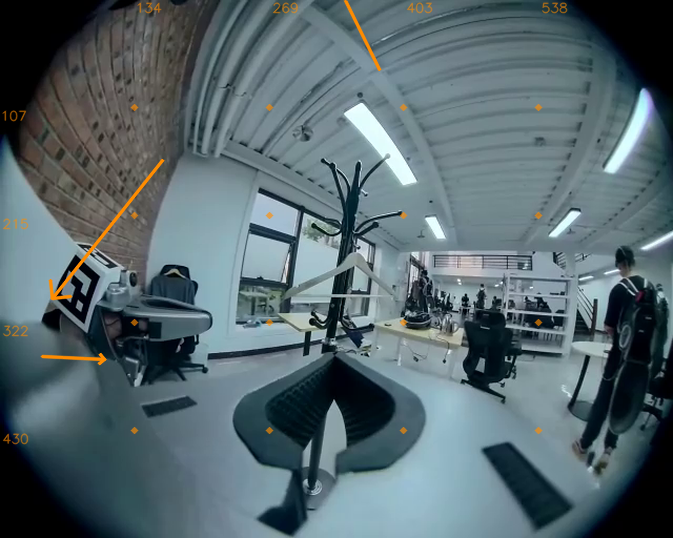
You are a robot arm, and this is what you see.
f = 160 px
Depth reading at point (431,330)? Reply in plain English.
It's about 1.66 metres away.

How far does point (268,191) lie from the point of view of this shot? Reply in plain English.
Point (268,191) sits about 2.28 metres away.

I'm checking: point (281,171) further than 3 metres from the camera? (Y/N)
N.

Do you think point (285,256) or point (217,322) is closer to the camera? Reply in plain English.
Should be point (217,322).

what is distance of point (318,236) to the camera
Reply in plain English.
I'd estimate 3.13 metres.

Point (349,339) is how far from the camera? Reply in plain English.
3.22 metres or so.

